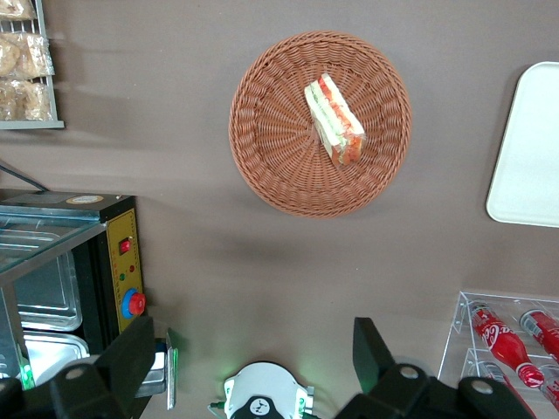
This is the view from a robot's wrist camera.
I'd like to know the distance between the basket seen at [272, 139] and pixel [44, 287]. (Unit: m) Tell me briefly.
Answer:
Somewhere around 0.512m.
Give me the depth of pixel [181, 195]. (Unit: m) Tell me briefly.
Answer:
The depth is 0.662m.
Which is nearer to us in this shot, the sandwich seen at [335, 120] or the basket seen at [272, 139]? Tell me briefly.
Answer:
That would be the sandwich.
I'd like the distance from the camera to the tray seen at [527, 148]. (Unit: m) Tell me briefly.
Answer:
Estimated at 0.573m.
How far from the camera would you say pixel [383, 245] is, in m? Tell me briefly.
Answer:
About 0.649m.
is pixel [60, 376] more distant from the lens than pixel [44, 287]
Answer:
no
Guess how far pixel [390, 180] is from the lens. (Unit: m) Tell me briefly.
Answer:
0.553m or so.
